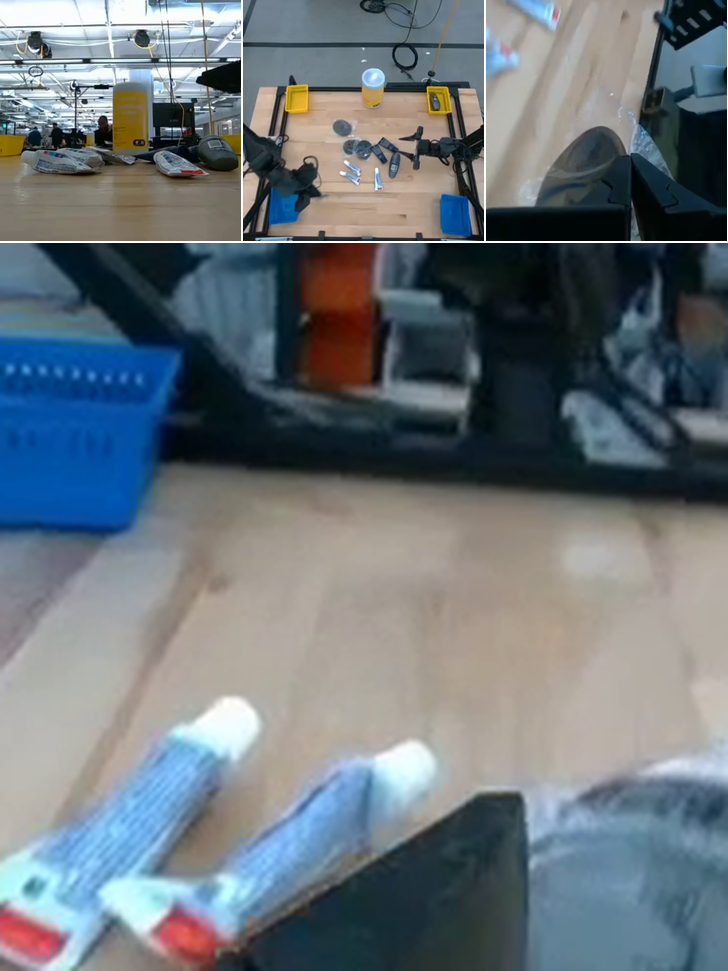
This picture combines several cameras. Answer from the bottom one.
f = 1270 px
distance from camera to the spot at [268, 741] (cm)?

approx. 42.3 centimeters

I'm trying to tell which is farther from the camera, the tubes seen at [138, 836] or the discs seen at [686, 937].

the tubes

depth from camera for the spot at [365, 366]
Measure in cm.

approx. 242.5 centimeters

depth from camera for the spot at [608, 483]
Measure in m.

approx. 0.670 meters

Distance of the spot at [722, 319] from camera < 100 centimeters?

no

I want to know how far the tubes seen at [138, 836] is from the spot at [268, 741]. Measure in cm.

approx. 8.4 centimeters

